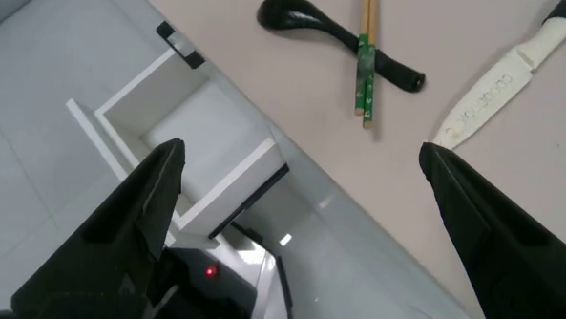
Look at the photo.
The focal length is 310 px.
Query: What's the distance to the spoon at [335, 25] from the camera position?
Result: around 30.1 centimeters
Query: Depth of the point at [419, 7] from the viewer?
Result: around 34.2 centimeters
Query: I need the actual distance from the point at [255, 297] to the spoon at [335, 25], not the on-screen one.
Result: around 68.5 centimeters
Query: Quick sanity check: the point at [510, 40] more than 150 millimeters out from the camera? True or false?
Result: true
